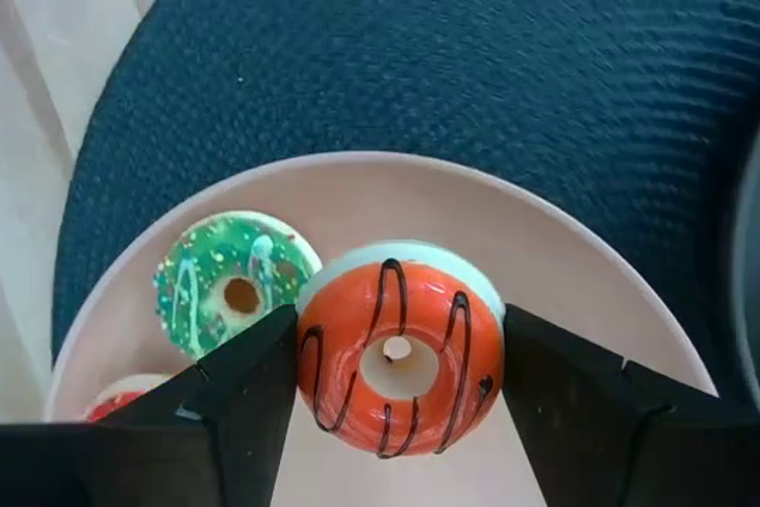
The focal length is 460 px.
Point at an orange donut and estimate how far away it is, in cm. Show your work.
Pixel: (397, 403)
Edge pixels: (400, 242), (400, 455)
Span in the image = 455 − 242 = 213 px
Actual span ≈ 4.5 cm
Distance = focal length × actual span ÷ span in the image = 460 × 4.5 ÷ 213 = 9.7 cm
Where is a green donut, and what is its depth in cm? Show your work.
Pixel: (238, 266)
Edge pixels: (158, 314), (296, 233)
Span in the image = √((296 − 158)² + (314 − 233)²) = 160 px
Actual span ≈ 4.5 cm
Distance = focal length × actual span ÷ span in the image = 460 × 4.5 ÷ 160 = 12.9 cm
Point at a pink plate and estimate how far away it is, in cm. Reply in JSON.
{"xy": [356, 199], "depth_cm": 12.5}
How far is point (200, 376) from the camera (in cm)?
7.0
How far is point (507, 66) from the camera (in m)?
0.14
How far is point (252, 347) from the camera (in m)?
0.08
